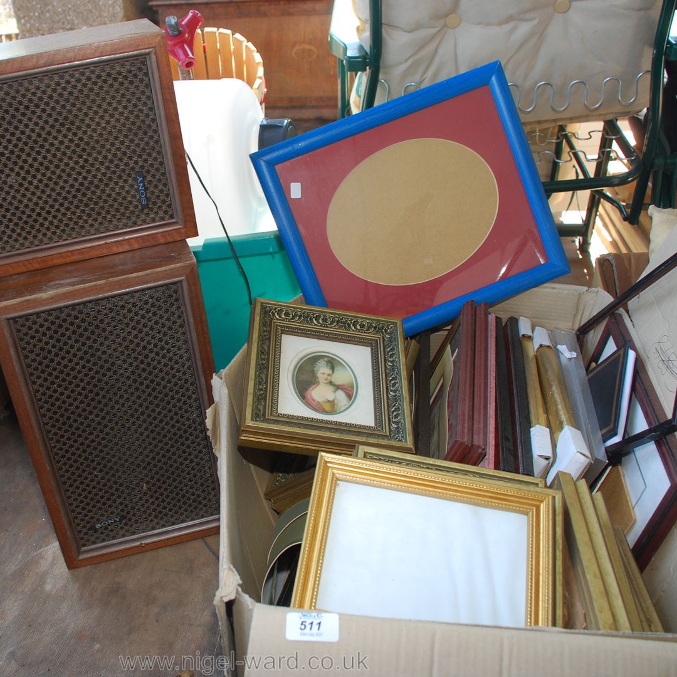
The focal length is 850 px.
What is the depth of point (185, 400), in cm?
103.4
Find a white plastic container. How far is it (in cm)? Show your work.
Location: (222, 155)
Opposite edges: (210, 80), (237, 234)
Size in the image = √((237 - 210)² + (234 - 80)²) = 156 px
Actual size ≈ 22.6 cm
Distance from the camera = focal length × actual size / size in the image = 850 × 22.6 / 156 = 123.1 cm
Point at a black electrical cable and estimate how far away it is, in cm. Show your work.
Location: (222, 225)
Opposite edges: (187, 153), (250, 306)
Size in the image = √((250 - 187)² + (306 - 153)²) = 165 px
Actual size ≈ 22.7 cm
Distance from the camera = focal length × actual size / size in the image = 850 × 22.7 / 165 = 116.9 cm
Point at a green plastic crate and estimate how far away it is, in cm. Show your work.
Location: (232, 286)
Opposite edges: (214, 366), (262, 232)
Size in the image = √((262 - 214)² + (366 - 232)²) = 142 px
Actual size ≈ 19.9 cm
Distance from the camera = focal length × actual size / size in the image = 850 × 19.9 / 142 = 119.1 cm
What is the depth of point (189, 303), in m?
0.97
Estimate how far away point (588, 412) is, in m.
0.93
